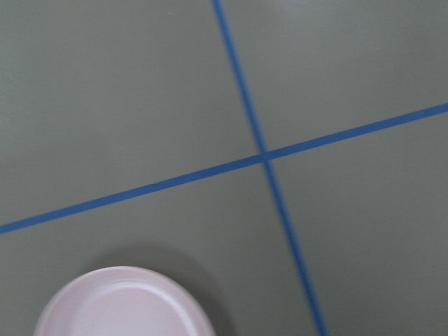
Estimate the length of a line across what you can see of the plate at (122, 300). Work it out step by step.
True span ≈ 16.0 cm
Edge pixels: (50, 301), (195, 301)
Span in pixels = 195 - 50 = 145 px
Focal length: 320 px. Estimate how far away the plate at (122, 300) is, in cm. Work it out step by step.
Distance from the camera = focal length * true span / span in pixels = 320 * 16.0 / 145 = 35.3 cm
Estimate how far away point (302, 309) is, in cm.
36.4
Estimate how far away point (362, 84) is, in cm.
38.6
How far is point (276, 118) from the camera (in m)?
0.388
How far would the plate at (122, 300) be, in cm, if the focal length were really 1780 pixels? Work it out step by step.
Distance from the camera = focal length * true span / span in pixels = 1780 * 16.0 / 145 = 196.4 cm
